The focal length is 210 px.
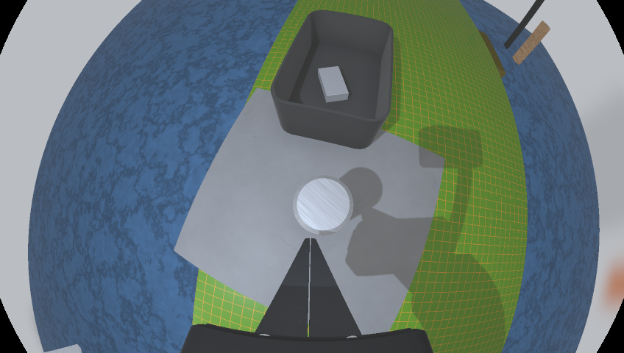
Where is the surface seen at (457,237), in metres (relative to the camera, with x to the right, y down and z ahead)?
(0.251, 0.105, 0.289)

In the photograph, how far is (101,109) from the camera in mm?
1317

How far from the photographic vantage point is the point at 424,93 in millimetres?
367

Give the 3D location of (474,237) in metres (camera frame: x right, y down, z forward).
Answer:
(0.294, 0.111, 0.286)

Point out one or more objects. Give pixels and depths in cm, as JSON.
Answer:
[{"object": "can", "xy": [323, 204], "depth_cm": 17.5}, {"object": "bin", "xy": [358, 70], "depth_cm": 37.6}, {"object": "box", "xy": [332, 84], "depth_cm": 34.1}]

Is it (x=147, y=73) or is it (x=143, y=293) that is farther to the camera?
(x=147, y=73)

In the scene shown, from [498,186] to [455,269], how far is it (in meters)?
0.201

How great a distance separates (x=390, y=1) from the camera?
48.1cm

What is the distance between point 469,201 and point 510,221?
13.8 centimetres

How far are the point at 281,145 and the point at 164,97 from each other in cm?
157.0

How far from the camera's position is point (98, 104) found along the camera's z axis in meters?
1.350

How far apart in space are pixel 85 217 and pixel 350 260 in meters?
2.171

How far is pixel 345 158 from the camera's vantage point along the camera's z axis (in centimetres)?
32.8

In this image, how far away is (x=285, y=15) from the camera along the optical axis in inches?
59.06

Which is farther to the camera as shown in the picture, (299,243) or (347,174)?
(347,174)

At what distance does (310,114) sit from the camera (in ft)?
0.877

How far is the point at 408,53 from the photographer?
0.402 m

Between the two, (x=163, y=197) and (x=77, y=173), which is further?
(x=77, y=173)
